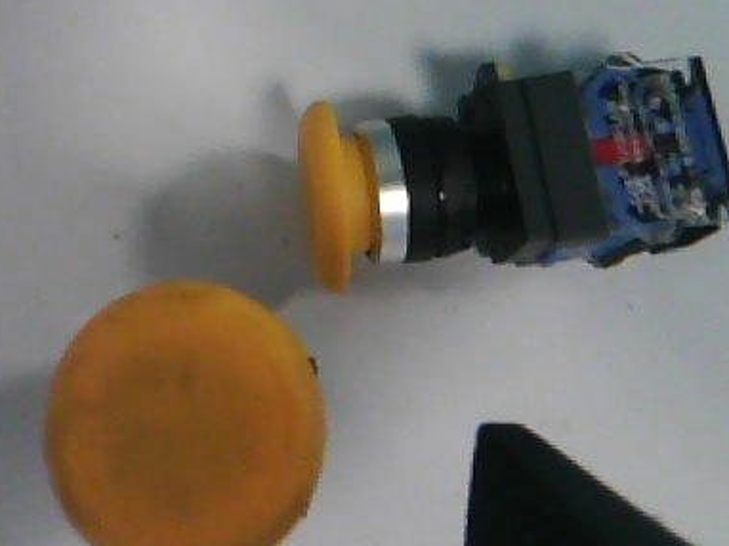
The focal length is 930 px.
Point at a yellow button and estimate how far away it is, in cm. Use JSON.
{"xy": [186, 407], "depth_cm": 12.6}
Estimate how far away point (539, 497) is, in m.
0.09
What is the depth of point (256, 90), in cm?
21.4
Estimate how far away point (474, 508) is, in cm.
10.9
